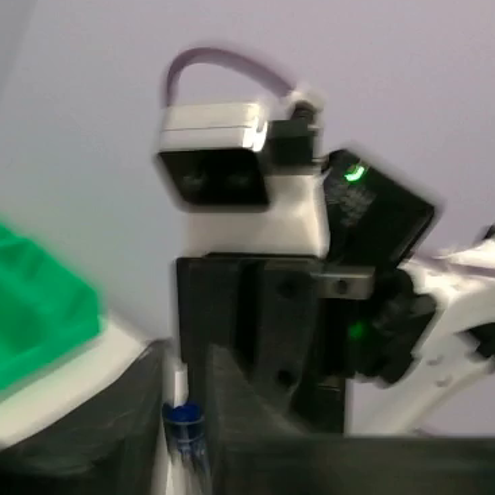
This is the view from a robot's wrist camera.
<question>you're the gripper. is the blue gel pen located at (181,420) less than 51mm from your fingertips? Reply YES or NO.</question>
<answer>YES</answer>
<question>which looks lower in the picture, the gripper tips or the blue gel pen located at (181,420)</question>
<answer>the blue gel pen located at (181,420)</answer>
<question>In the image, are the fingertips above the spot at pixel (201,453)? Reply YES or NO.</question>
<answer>YES</answer>
